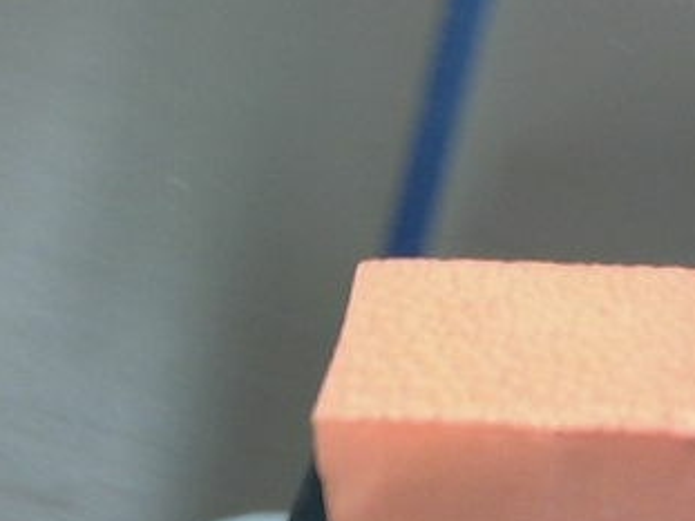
What distance separates point (655, 204) from point (573, 63) in cm?
Answer: 3.9 cm
what is distance of point (524, 182) to the camera
I need it in cm.
Answer: 24.2 cm
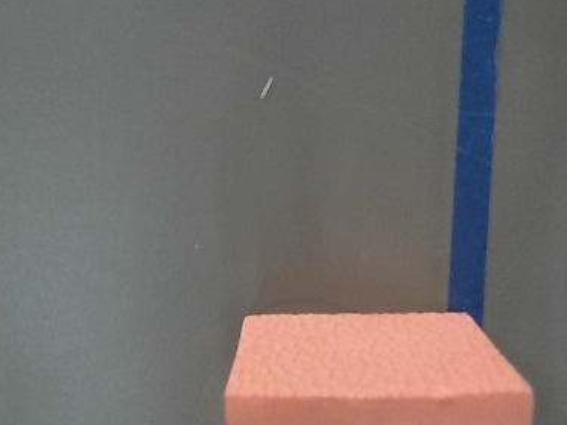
What distance separates point (196, 105) from point (509, 280) in cm?
Answer: 10.1 cm
what is distance of point (475, 401) to the camera
I need it in cm.
Answer: 14.1 cm
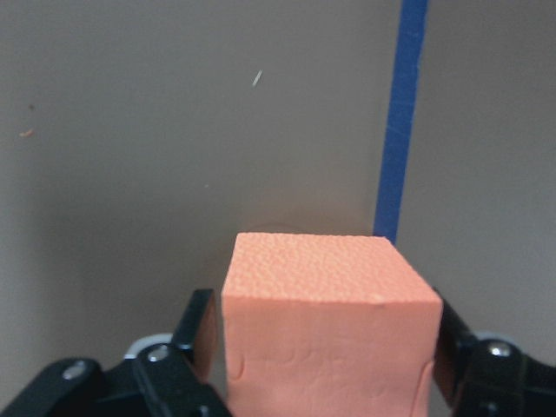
What distance separates point (230, 151) from point (432, 396) in cm?
Answer: 13.9 cm
what is distance of point (393, 50) to the camera
I need it in cm.
Answer: 15.8 cm
